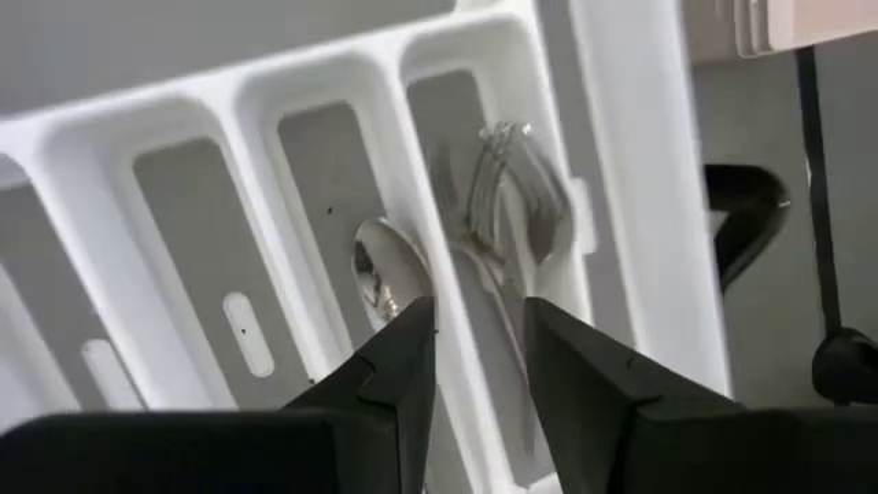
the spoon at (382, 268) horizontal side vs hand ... left
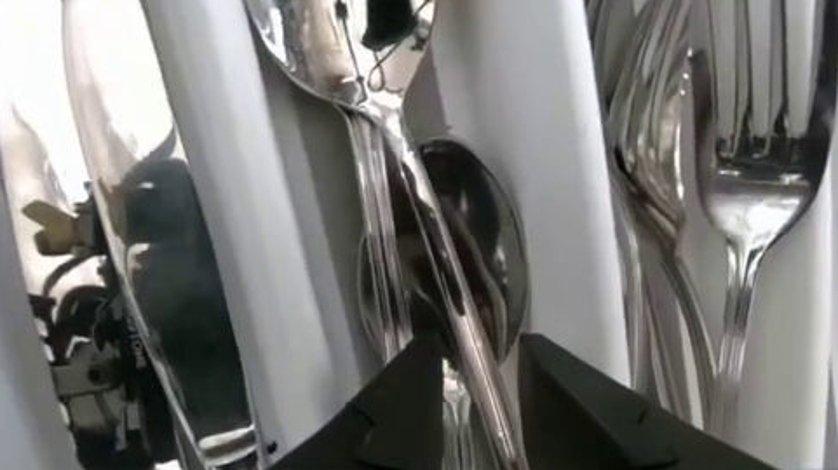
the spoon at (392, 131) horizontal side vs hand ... left
